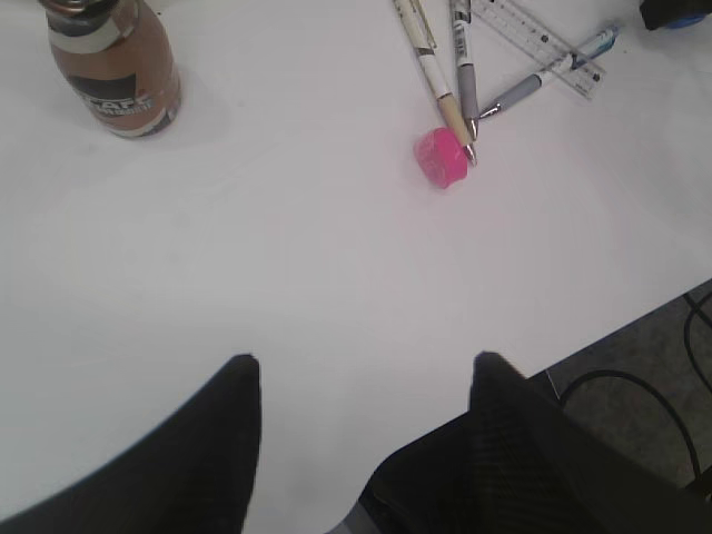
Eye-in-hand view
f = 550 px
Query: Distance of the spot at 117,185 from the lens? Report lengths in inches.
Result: 13.8in
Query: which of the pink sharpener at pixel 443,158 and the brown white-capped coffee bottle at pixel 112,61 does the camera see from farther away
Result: The pink sharpener
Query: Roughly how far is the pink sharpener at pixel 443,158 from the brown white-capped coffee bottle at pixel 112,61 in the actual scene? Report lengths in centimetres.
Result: 20.2cm
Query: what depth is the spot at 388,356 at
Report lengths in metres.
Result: 0.375m
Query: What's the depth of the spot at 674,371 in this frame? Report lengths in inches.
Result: 54.7in
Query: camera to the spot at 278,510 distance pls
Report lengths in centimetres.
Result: 35.1cm
